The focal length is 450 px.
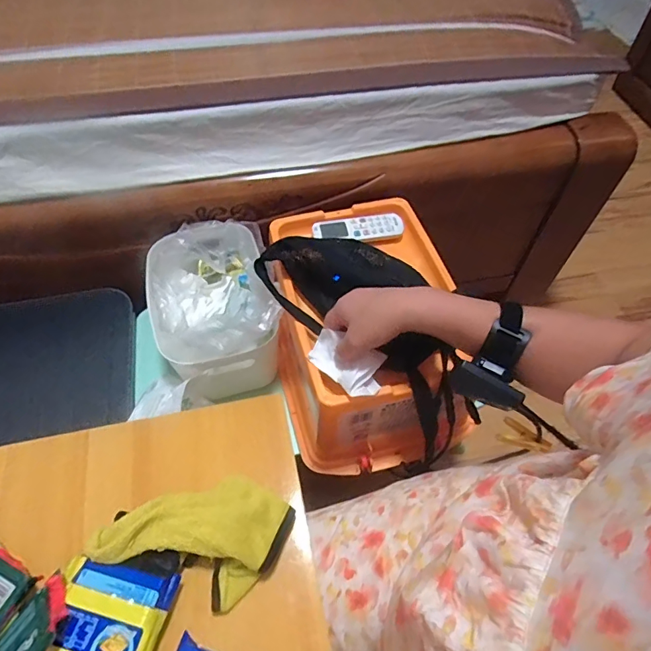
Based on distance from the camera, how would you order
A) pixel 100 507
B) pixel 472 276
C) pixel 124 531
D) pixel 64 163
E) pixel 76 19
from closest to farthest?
pixel 124 531
pixel 100 507
pixel 64 163
pixel 76 19
pixel 472 276

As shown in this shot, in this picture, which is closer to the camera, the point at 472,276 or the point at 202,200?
the point at 202,200

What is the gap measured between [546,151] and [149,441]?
837 mm

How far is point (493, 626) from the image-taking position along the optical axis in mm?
229

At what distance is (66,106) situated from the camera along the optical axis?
26.61 inches

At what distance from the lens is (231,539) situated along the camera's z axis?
39.9 centimetres

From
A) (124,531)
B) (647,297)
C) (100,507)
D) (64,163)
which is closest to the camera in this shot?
(124,531)

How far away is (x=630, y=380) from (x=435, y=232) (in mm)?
699

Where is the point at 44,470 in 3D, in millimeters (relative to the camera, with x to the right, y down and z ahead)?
(-290, 150, 469)

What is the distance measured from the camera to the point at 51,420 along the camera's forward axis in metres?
0.694

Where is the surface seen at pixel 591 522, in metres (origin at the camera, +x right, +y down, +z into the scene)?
(0.133, 0.099, 0.227)

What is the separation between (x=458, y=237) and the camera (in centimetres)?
94.5

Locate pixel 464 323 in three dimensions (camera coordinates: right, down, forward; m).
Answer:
(0.139, -0.002, 0.457)

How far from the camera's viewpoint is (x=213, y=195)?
2.459ft

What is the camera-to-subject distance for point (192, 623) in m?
0.397

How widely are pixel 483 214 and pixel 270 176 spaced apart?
420 millimetres

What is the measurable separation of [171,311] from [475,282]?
0.726 metres

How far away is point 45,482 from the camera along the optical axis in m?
0.461

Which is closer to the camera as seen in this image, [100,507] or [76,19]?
[100,507]

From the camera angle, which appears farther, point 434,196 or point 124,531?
point 434,196

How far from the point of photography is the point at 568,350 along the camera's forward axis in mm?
420

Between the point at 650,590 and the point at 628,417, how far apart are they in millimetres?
92

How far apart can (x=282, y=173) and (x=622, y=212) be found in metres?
1.391
